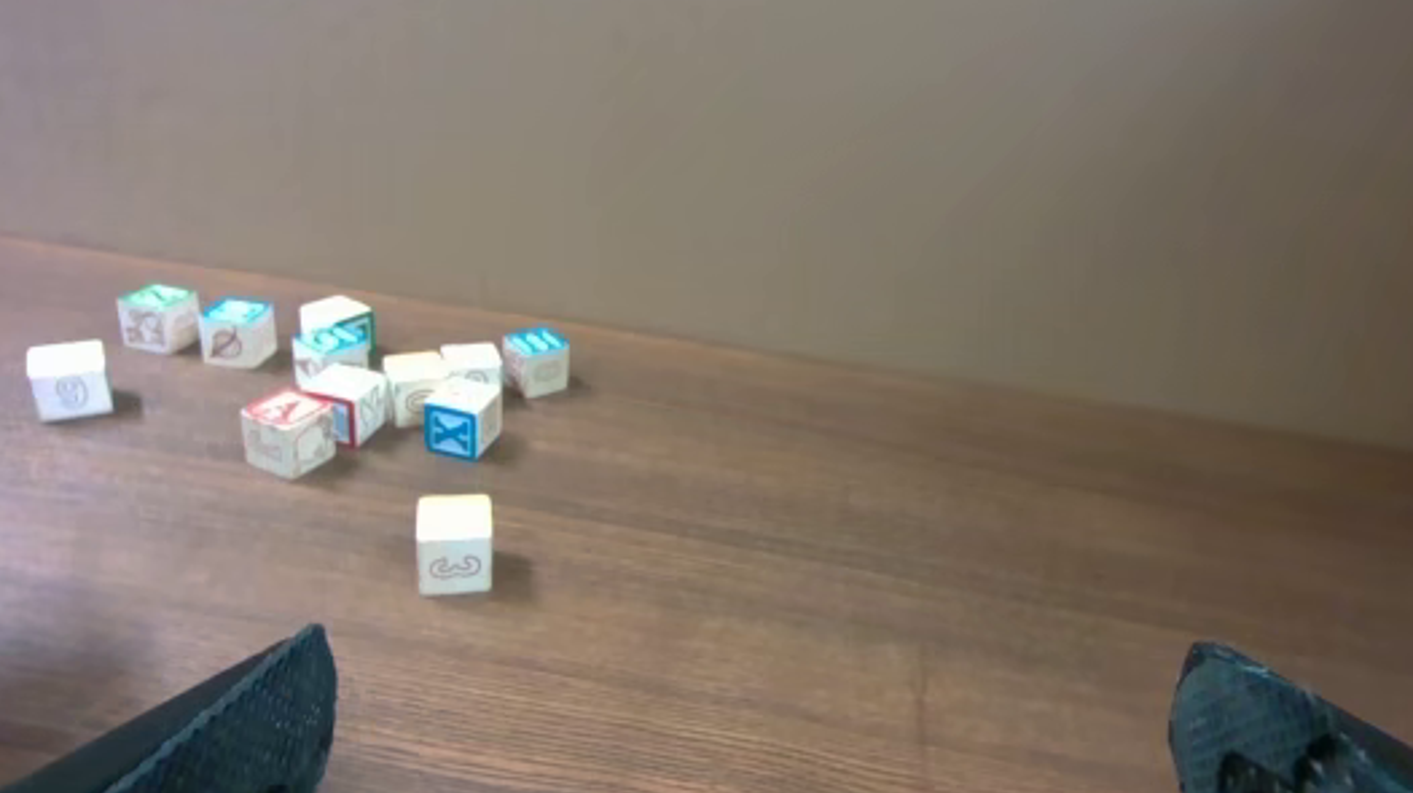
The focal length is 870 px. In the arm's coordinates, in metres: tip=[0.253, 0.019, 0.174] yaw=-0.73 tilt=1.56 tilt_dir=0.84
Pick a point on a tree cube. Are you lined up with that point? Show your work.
Tree cube: pixel (288, 420)
Spot straight below the gripper: below the picture
Offset right in the picture ≈ -0.206 m
Offset up in the picture ≈ 0.298 m
Picture right, in the arm's axes = (cos(yaw), sin(yaw)) = (cos(-0.73), sin(-0.73)) = (0.745, -0.667)
Picture up, in the arm's axes = (-sin(yaw), cos(yaw)) = (0.667, 0.745)
Move = offset right × picture right + offset up × picture up = -0.206 × (0.745, -0.667) + 0.298 × (0.667, 0.745) = (0.045, 0.359) m
Goal = tip + move = (0.253, 0.019) + (0.045, 0.359) = (0.298, 0.378) m
Distance to move = √(0.045² + 0.359²) = 0.362 m
Lined up (within 0.02 m)? 0.362 ≥ 0.02, so no
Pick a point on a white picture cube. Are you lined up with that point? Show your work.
White picture cube: pixel (455, 517)
Spot straight below the gripper: below the picture
Offset right in the picture ≈ -0.105 m
Offset up in the picture ≈ 0.233 m
Picture right, in the arm's axes = (cos(yaw), sin(yaw)) = (cos(-0.73), sin(-0.73)) = (0.745, -0.667)
Picture up, in the arm's axes = (-sin(yaw), cos(yaw)) = (0.667, 0.745)
Move = offset right × picture right + offset up × picture up = -0.105 × (0.745, -0.667) + 0.233 × (0.667, 0.745) = (0.077, 0.244) m
Goal = tip + move = (0.253, 0.019) + (0.077, 0.244) = (0.330, 0.263) m
Distance to move = √(0.077² + 0.244²) = 0.256 m
Lined up (within 0.02 m)? 0.256 ≥ 0.02, so no
